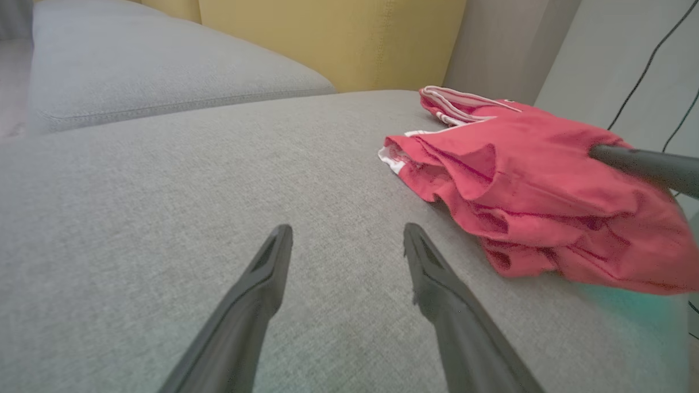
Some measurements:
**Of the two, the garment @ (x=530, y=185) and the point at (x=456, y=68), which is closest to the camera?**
garment @ (x=530, y=185)

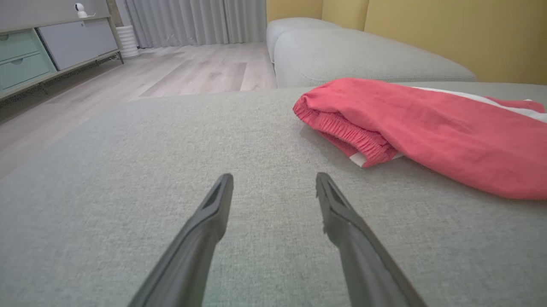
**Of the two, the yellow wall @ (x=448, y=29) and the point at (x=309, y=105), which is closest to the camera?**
point at (x=309, y=105)

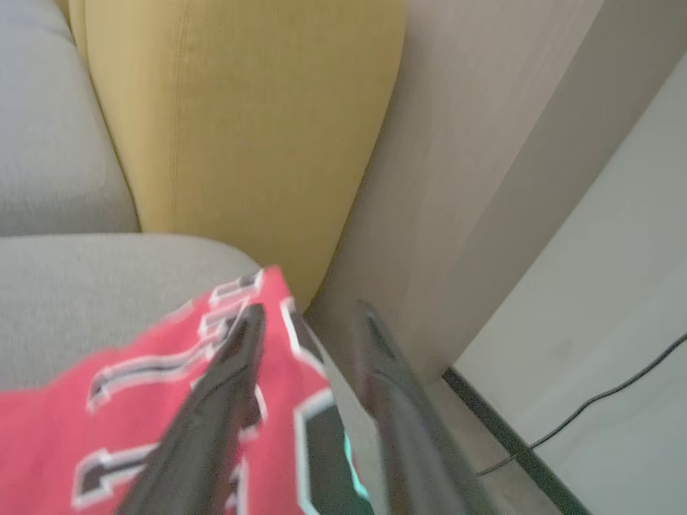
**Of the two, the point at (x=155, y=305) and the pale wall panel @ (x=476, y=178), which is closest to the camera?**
point at (x=155, y=305)

